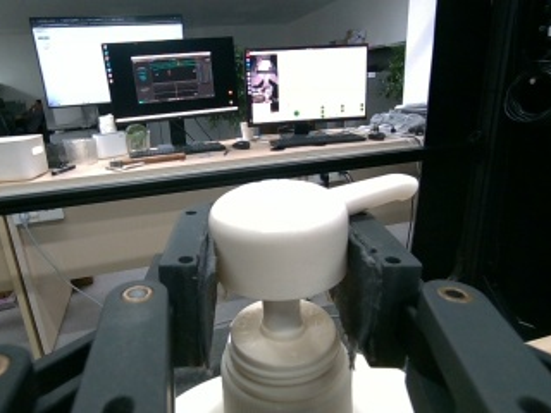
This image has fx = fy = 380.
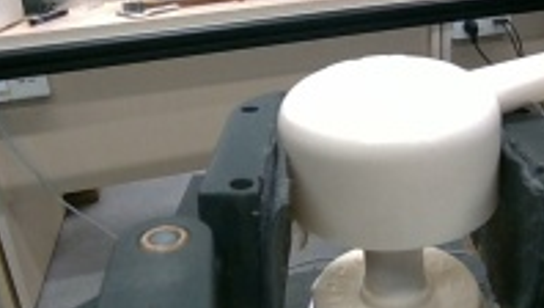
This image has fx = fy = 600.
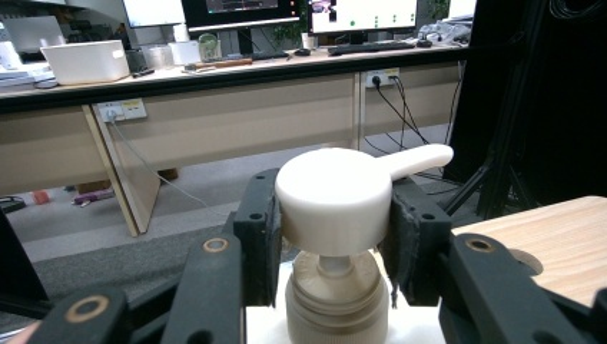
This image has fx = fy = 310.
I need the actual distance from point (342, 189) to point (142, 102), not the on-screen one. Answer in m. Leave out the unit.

1.39

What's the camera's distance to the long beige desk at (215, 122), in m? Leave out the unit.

1.40

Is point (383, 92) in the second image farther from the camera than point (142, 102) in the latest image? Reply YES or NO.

NO.

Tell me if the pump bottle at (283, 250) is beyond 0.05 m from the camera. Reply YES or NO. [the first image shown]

YES.

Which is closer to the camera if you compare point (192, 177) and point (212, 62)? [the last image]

point (212, 62)

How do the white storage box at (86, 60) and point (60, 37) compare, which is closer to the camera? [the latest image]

white storage box at (86, 60)

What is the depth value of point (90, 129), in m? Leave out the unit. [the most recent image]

1.24

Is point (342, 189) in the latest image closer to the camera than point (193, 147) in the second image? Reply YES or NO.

YES.

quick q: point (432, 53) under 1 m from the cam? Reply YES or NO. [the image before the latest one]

NO.

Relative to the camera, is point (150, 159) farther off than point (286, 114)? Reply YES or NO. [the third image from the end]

NO.

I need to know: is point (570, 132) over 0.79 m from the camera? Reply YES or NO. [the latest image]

YES.

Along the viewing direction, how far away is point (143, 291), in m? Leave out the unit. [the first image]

0.07

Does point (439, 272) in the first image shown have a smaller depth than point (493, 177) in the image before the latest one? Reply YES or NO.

NO.

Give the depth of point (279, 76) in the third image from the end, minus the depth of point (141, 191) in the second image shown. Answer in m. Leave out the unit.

-0.50

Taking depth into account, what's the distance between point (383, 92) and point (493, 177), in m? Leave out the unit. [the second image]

0.02

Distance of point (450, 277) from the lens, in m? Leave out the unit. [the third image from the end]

1.47

